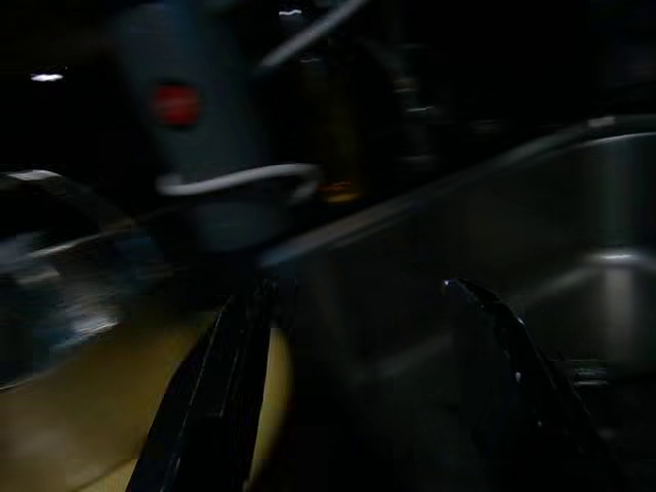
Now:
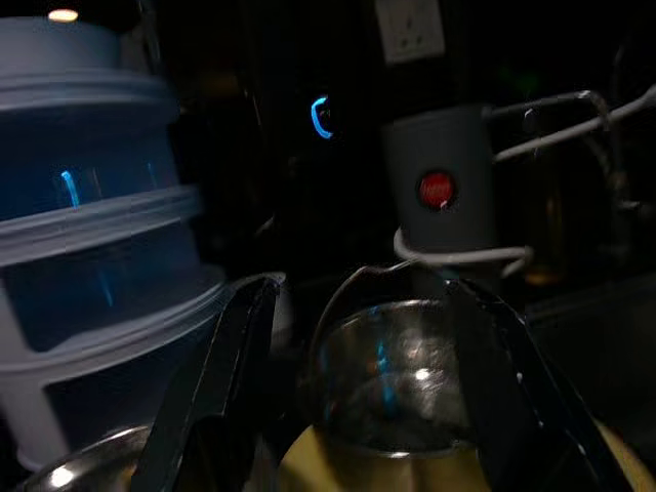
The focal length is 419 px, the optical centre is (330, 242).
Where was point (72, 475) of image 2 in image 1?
out of view
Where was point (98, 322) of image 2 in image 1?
out of view
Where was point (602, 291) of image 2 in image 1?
[393, 202]
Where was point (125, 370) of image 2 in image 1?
out of view
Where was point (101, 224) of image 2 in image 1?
out of view
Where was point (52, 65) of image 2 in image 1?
out of view
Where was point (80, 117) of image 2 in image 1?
out of view
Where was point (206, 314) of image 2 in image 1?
out of view
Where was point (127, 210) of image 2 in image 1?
out of view
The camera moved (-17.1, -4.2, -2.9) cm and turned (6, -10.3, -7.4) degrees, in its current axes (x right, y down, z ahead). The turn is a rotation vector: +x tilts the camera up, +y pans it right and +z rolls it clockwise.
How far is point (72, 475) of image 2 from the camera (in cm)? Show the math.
Match in image 1: out of view, so can't triangulate
Depth ≈ 24.3 cm
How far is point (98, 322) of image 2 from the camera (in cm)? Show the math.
Match in image 1: out of view, so can't triangulate
Depth ≈ 37.8 cm
